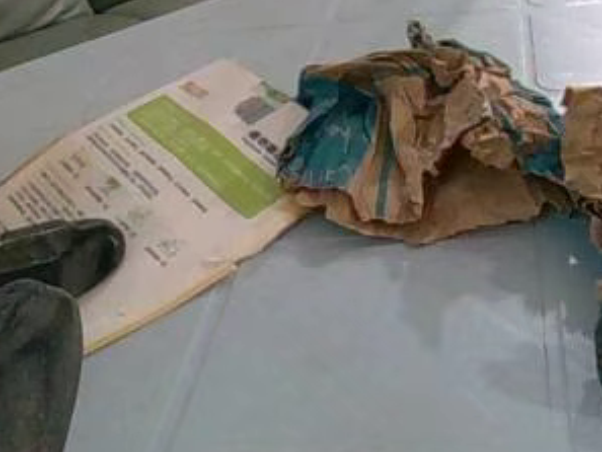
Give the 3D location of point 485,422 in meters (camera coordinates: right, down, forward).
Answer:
(0.051, 0.055, 0.230)

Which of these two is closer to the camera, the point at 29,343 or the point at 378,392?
the point at 29,343

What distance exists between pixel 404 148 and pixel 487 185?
0.034 metres

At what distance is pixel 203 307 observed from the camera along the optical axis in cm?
28.5

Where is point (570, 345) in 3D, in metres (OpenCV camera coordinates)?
(0.082, 0.037, 0.254)

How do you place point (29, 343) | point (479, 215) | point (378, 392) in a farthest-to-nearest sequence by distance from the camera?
point (479, 215) → point (378, 392) → point (29, 343)

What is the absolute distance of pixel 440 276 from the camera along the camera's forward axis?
288 mm

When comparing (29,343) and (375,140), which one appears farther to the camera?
(375,140)

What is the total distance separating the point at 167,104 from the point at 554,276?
0.193m

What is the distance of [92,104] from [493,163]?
0.230 m

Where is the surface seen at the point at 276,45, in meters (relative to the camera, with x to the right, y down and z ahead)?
(-0.015, -0.104, 0.483)

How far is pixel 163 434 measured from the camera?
0.778 feet

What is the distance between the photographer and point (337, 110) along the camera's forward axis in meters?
0.335

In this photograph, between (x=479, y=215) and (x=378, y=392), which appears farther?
(x=479, y=215)

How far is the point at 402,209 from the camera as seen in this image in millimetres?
302

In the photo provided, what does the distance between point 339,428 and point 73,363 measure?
0.145 metres

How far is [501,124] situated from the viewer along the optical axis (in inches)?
11.86

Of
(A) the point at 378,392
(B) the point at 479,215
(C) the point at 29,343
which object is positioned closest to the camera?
(C) the point at 29,343

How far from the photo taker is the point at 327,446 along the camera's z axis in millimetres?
228

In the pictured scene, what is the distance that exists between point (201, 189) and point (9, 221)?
0.081 meters

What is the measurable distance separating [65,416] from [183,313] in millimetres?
185

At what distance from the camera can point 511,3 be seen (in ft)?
1.635

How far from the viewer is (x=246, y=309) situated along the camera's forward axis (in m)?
0.282
